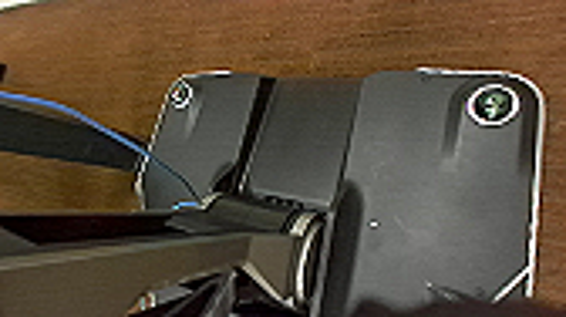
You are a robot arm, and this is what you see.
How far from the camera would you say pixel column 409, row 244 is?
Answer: 39.4 cm
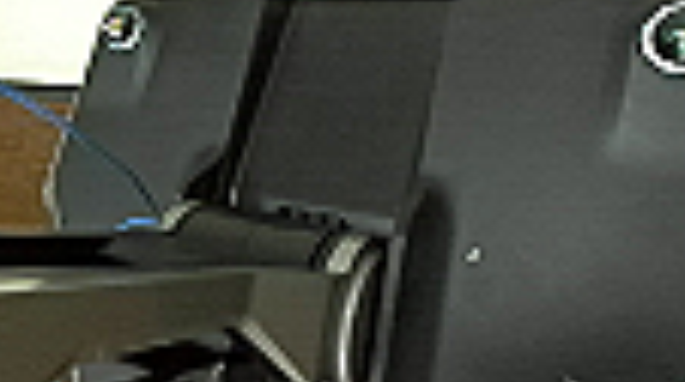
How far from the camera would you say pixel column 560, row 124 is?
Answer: 42.4 cm
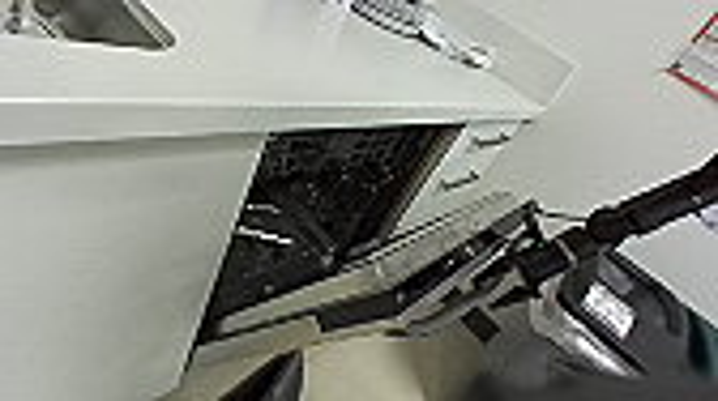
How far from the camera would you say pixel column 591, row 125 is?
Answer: 127.3 cm
